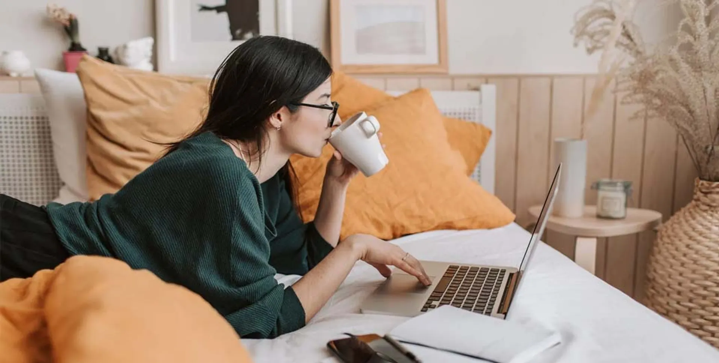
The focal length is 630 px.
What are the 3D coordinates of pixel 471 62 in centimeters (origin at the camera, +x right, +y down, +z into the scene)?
(40, -43, 227)

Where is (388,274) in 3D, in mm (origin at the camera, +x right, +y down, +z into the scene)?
(57, 184, 1257)

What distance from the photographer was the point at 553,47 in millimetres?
2277

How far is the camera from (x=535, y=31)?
227cm

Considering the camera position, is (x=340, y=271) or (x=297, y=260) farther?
(x=297, y=260)

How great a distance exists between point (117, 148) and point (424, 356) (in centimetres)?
121

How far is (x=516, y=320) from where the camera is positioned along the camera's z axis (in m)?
1.02

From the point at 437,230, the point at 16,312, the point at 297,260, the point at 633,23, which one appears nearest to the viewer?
the point at 16,312

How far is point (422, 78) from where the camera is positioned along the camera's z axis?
220cm

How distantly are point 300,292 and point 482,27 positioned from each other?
149 cm

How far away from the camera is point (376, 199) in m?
1.69

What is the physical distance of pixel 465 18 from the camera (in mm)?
2250

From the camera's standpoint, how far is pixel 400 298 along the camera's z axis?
1126mm

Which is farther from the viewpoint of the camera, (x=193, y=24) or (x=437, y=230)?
(x=193, y=24)

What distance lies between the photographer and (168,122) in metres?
1.75

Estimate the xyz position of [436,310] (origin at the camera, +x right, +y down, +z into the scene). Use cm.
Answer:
(12, 20, 98)

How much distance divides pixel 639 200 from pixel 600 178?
171mm

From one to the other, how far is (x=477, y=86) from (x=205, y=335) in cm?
173

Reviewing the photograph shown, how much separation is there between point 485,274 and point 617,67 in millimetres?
1065

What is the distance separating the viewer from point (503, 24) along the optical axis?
2256mm

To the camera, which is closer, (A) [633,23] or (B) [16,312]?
(B) [16,312]

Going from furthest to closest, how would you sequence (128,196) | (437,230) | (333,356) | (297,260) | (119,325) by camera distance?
(437,230), (297,260), (128,196), (333,356), (119,325)

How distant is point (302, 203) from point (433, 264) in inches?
19.2
